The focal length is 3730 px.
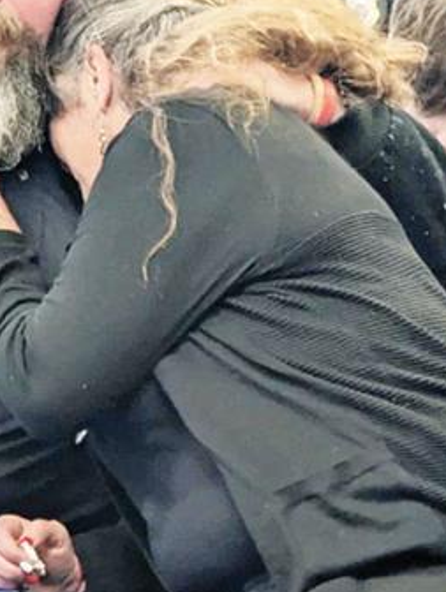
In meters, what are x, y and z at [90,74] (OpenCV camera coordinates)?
(-0.15, -0.25, 4.30)

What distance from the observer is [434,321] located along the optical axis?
12.8 feet

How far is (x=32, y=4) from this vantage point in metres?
4.53

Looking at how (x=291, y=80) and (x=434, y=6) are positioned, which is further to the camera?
(x=434, y=6)

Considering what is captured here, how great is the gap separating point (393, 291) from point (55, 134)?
676mm

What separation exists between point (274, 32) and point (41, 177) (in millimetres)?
437

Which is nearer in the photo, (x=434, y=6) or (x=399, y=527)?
(x=399, y=527)

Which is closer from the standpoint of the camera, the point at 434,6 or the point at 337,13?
the point at 337,13

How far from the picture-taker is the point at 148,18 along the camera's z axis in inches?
166

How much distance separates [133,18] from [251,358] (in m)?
0.59

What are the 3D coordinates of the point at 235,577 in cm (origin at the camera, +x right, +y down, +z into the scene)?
(1, 29, 390)

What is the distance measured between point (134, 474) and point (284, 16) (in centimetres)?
57

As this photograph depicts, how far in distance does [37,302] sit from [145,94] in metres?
0.28

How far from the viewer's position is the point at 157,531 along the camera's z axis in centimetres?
392

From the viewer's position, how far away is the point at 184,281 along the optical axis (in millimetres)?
3793

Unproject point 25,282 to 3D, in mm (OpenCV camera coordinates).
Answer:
(-218, -15, 4114)

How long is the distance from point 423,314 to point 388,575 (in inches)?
13.2

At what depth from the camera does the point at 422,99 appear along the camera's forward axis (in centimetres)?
581

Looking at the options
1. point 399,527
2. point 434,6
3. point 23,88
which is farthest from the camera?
point 434,6

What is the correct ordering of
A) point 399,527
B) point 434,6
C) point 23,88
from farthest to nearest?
point 434,6 > point 23,88 > point 399,527

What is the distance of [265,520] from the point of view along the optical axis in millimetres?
3707

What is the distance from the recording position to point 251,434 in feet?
12.3

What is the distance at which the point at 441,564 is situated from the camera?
370 centimetres
